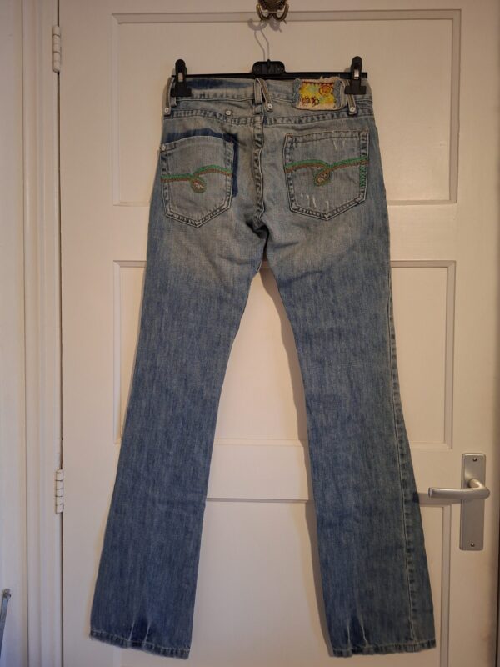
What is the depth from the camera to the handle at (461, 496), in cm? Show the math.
Edge pixels: (463, 453), (463, 551)
Actual span across the view: about 17.6 cm
Span in the image = 551 - 453 = 98 px
Focal length: about 440 px
Distance = focal length * actual span / span in the image = 440 * 17.6 / 98 = 79.0 cm
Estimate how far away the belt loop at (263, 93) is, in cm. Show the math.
Edge pixels: (258, 78), (268, 111)
Actual span across the view: about 6.0 cm
Span in the image = sqrt((268 - 258)^2 + (111 - 78)^2) = 34 px
Distance = focal length * actual span / span in the image = 440 * 6.0 / 34 = 77.6 cm
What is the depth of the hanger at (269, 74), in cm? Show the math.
Edge pixels: (173, 77), (367, 75)
Actual span across the view: about 34.0 cm
Span in the image = sqrt((367 - 173)^2 + (77 - 75)^2) = 194 px
Distance = focal length * actual span / span in the image = 440 * 34.0 / 194 = 77.1 cm
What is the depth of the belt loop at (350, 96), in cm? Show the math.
Edge pixels: (347, 81), (353, 116)
Actual span across the view: about 6.2 cm
Span in the image = sqrt((353 - 347)^2 + (116 - 81)^2) = 36 px
Distance = focal length * actual span / span in the image = 440 * 6.2 / 36 = 75.8 cm
